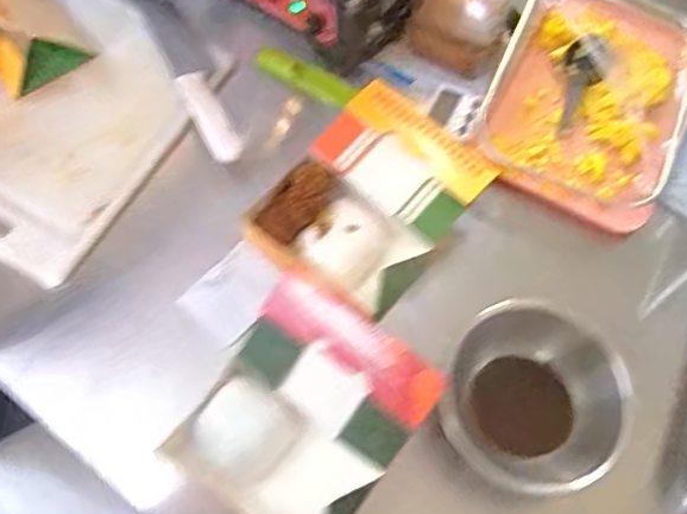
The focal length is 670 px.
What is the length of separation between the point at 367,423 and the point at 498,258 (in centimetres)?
29.5

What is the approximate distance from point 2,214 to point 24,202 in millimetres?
26

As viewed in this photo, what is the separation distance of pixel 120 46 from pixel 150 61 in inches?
1.88

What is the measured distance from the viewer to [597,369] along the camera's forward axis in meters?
0.593

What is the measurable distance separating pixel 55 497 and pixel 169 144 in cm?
111.7

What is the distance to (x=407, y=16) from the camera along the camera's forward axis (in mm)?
851

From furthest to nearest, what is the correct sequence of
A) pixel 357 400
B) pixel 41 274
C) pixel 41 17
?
pixel 41 17, pixel 41 274, pixel 357 400

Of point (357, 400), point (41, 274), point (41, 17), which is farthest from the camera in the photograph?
point (41, 17)

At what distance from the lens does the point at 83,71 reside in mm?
828

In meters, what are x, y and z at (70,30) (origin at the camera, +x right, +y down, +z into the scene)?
(-0.339, -0.283, 0.836)

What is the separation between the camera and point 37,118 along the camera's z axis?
2.575 ft

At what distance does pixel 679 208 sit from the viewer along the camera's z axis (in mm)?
789

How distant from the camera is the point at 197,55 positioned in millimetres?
834

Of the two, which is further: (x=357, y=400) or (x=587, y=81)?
(x=587, y=81)

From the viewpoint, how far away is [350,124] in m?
0.736

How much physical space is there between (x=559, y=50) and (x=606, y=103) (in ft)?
0.303

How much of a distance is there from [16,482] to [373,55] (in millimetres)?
1262

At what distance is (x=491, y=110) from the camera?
0.808 meters

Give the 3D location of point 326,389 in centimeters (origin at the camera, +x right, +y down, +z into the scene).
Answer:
(-1.5, 12.0, 61.0)

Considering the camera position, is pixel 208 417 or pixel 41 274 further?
pixel 41 274

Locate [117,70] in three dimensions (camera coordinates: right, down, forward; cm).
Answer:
(-28.0, -23.1, 83.3)

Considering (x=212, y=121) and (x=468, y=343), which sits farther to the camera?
(x=212, y=121)

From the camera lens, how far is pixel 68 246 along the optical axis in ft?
2.425
